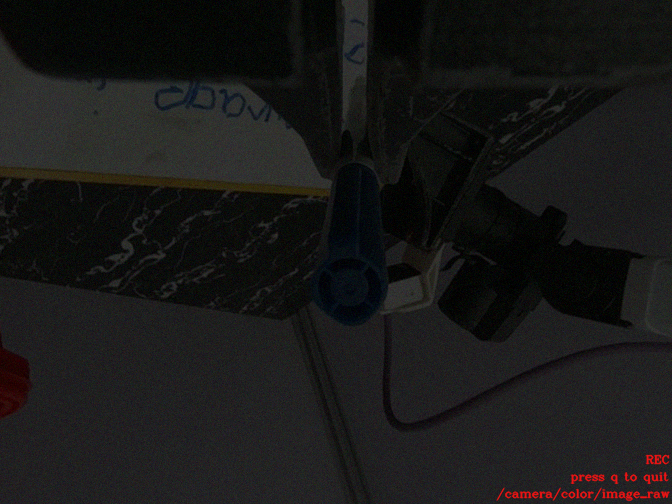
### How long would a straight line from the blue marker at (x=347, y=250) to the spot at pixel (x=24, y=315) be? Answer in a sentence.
I'd say 0.608 meters.

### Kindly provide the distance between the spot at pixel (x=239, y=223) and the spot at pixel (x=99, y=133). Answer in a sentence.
That's roughly 0.365 meters.

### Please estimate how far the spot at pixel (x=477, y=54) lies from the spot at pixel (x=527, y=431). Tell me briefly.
Just about 0.734 meters.

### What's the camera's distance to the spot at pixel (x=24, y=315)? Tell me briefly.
Somewhere near 0.567 meters.

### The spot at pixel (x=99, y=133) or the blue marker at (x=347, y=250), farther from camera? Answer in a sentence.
My answer is the spot at pixel (x=99, y=133).

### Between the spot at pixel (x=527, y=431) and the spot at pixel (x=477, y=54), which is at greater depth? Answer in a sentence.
The spot at pixel (x=527, y=431) lies farther out.

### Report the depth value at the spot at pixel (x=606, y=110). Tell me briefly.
Around 0.678 meters.

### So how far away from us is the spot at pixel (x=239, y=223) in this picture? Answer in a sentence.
I'd estimate 0.628 meters.

